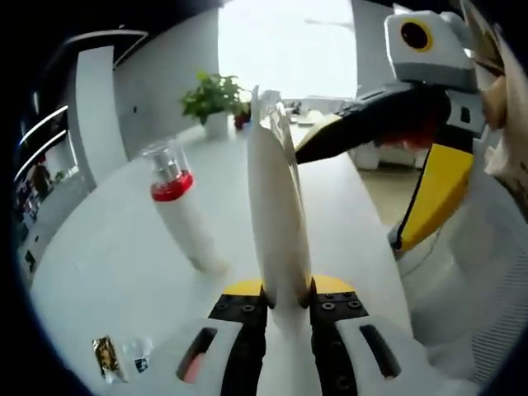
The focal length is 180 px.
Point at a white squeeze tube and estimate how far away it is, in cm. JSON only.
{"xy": [275, 204], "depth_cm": 6.7}
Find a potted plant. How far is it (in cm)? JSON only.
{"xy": [208, 103], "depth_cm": 68.0}
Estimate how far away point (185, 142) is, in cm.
82.3
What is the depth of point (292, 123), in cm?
92.8
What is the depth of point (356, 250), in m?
0.217
